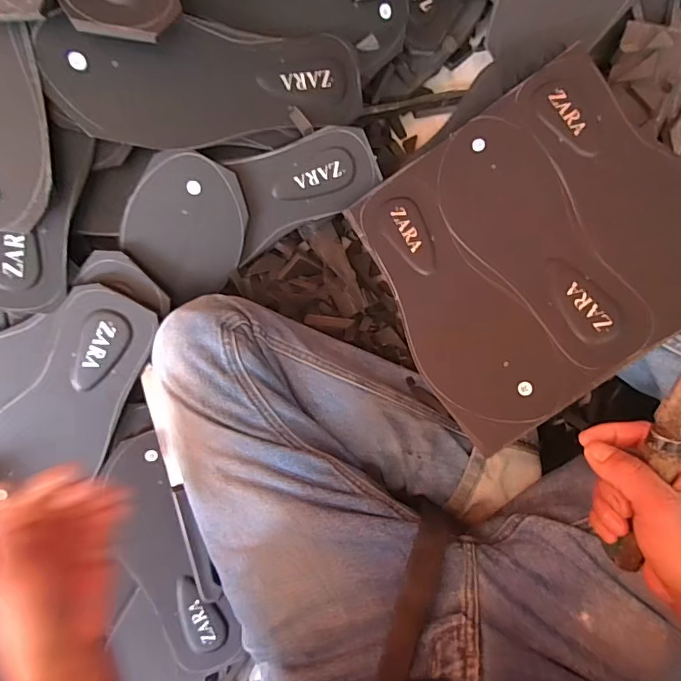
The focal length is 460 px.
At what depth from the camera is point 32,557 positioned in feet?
1.034

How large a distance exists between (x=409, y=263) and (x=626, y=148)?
0.199 meters

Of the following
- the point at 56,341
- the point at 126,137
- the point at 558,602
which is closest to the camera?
the point at 558,602

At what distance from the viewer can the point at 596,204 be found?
1.200 feet

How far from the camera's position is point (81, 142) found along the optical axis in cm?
39.7

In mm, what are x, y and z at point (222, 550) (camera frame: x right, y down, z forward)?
(-98, 178, 400)

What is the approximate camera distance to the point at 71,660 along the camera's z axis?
0.305 metres

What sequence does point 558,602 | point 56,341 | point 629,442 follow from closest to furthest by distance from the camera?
1. point 629,442
2. point 558,602
3. point 56,341

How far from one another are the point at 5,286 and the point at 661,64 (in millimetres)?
626

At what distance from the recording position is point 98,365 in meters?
0.442

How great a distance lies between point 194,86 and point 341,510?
14.72 inches

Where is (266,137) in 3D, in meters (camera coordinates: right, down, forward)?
(-0.066, -0.187, 0.437)

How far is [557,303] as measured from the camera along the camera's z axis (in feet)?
1.198

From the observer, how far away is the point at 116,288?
1.434 ft

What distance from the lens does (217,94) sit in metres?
0.409

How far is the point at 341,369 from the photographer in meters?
0.434

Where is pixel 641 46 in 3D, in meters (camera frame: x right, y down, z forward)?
(0.295, -0.288, 0.433)

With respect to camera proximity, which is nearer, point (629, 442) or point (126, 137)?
point (629, 442)

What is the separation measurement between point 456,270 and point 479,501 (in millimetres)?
223

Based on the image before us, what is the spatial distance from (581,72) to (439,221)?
0.575 feet

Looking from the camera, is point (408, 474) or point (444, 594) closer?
point (444, 594)

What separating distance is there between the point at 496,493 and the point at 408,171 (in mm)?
317

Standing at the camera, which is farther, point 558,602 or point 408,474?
point 408,474
